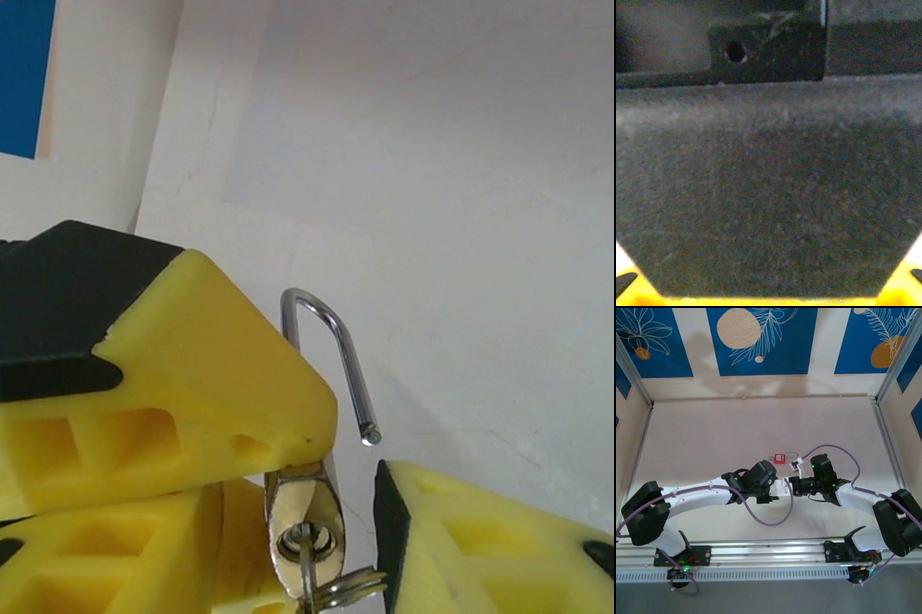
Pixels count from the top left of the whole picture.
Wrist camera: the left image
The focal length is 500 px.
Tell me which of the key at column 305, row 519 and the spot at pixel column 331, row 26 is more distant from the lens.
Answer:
The spot at pixel column 331, row 26 is farther.
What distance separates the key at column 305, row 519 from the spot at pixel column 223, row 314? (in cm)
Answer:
Roughly 3.5 cm.
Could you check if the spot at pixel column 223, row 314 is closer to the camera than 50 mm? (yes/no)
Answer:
No
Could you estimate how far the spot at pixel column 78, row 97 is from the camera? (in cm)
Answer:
Estimated at 59.8 cm.
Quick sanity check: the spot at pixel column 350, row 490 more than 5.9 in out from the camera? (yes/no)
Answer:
Yes
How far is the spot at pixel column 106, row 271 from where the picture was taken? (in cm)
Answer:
Maybe 7.9 cm.
